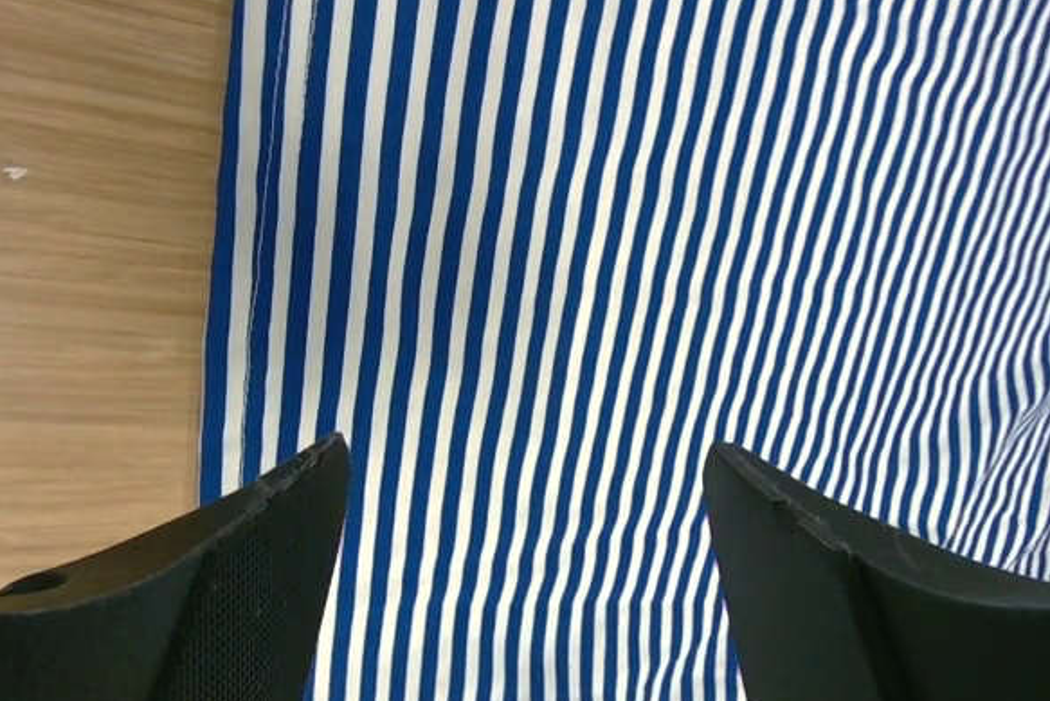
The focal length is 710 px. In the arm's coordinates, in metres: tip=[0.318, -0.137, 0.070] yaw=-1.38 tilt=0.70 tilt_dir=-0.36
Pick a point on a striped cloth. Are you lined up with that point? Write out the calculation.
Striped cloth: pixel (584, 208)
Where the gripper would land, going straight down: (447, 376)
Error right in the picture ≈ 0.041 m
Error up in the picture ≈ 0.046 m
Picture right, in the arm's axes = (cos(yaw), sin(yaw)) = (cos(-1.38), sin(-1.38)) = (0.190, -0.982)
Picture up, in the arm's axes = (-sin(yaw), cos(yaw)) = (0.982, 0.190)
Move = error right × picture right + error up × picture up = 0.041 × (0.190, -0.982) + 0.046 × (0.982, 0.190) = (0.053, -0.032) m
Goal = tip + move = (0.318, -0.137) + (0.053, -0.032) = (0.371, -0.169) m
Distance to move = √(0.053² + (-0.032)²) = 0.062 m
Lined up (within 0.02 m)? 0.062 ≥ 0.02, so no
